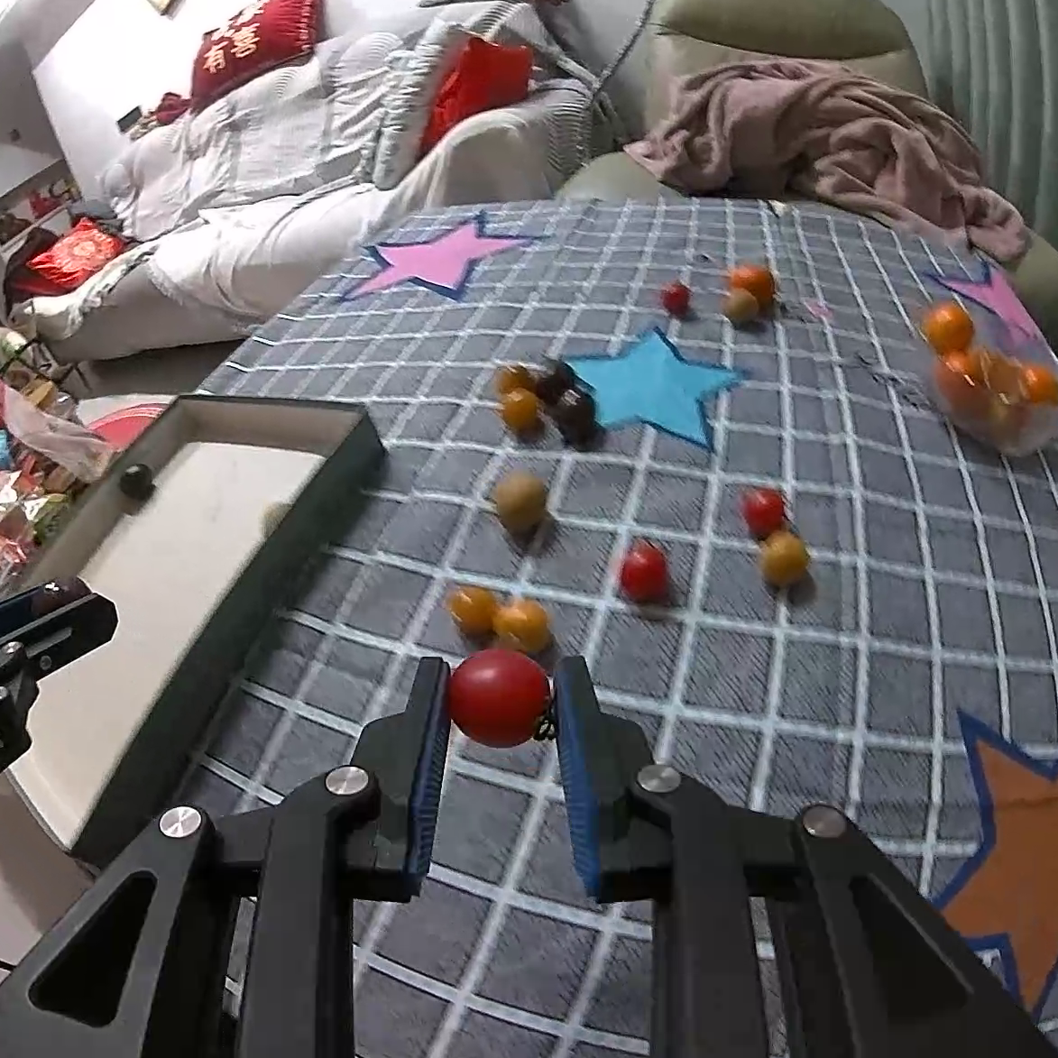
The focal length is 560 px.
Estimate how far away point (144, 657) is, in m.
0.261
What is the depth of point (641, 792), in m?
0.072
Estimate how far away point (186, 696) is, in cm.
21.8
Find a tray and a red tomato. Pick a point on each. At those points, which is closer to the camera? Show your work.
Tray: at (297, 535), depth ~ 27.3 cm
Red tomato: at (497, 697), depth ~ 10.8 cm
Comparison: 10.8 < 27.3
Closer: red tomato
